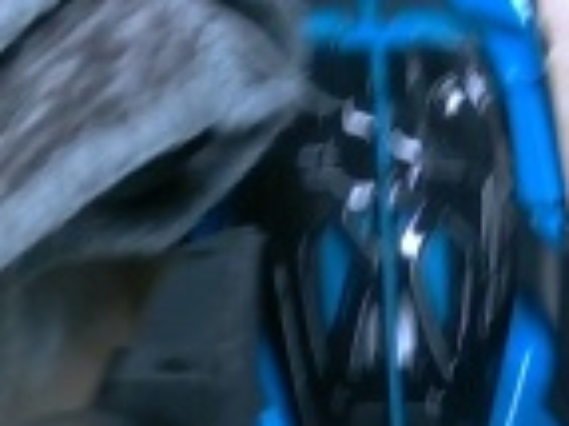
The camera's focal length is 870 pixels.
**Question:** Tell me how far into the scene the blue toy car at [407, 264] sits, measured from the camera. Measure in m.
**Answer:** Around 0.121 meters

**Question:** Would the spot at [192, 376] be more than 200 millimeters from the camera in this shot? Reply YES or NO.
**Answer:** NO

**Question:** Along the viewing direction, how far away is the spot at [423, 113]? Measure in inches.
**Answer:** Around 5.2 inches

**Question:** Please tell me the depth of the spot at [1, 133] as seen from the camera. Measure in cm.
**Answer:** Around 10.1 centimeters

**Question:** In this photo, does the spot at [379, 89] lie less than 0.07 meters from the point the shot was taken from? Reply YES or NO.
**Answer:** NO

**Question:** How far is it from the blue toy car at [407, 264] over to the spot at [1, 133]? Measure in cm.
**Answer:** Around 5.6 centimeters

